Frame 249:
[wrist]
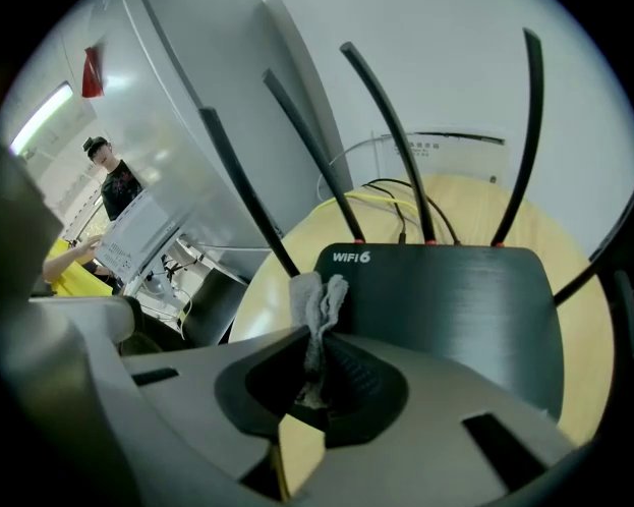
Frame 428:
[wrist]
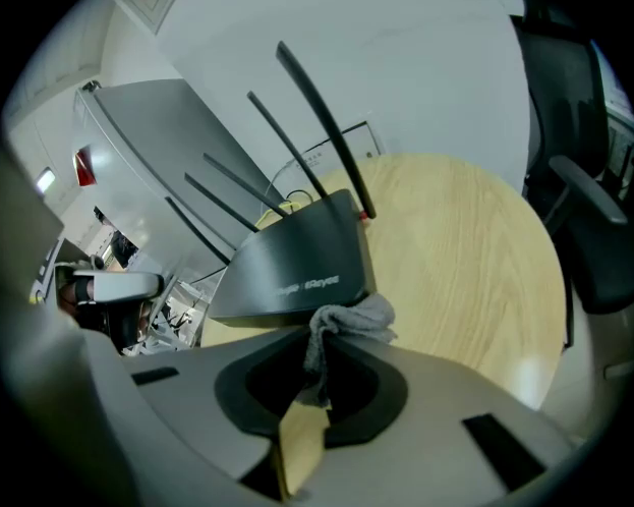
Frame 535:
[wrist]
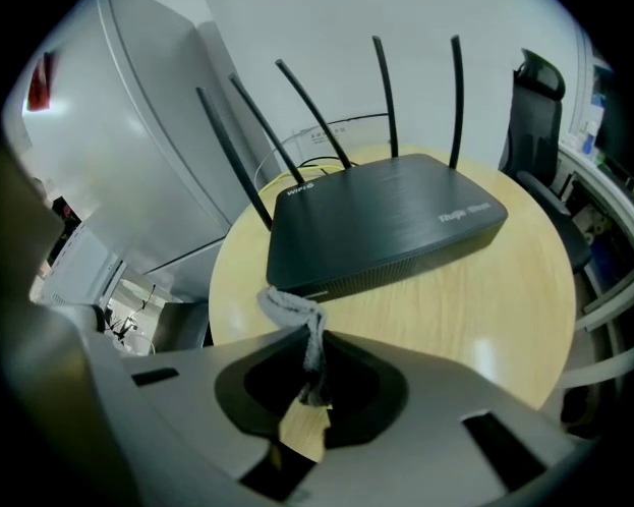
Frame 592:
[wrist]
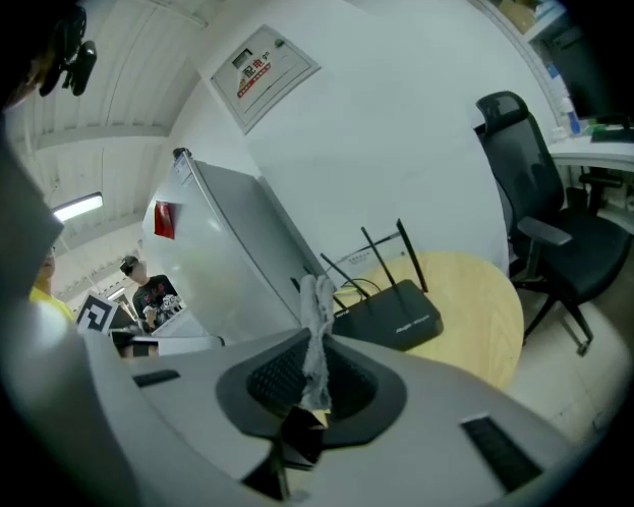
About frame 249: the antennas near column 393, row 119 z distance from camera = 8.1 cm
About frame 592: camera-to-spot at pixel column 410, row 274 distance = 46.8 cm
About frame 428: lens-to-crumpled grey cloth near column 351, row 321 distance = 10.3 cm
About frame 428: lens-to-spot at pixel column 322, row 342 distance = 10.4 cm
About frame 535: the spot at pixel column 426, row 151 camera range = 29.4 cm
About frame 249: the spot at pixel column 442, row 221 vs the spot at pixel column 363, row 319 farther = The spot at pixel column 442, row 221
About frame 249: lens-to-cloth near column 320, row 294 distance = 11.9 cm
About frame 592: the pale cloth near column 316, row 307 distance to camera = 11.3 cm
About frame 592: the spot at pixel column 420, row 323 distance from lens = 25.4 cm
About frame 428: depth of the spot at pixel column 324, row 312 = 10.6 cm
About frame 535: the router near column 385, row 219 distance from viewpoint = 13.1 cm
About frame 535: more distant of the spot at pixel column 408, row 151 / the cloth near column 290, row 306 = The spot at pixel column 408, row 151
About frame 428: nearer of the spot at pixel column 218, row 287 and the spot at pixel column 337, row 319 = The spot at pixel column 337, row 319
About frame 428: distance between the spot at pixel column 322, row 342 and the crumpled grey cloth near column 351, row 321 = 2.7 cm
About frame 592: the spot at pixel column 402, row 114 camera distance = 43.0 cm
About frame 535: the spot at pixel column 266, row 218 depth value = 19.8 cm
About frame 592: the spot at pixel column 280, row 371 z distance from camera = 7.4 cm
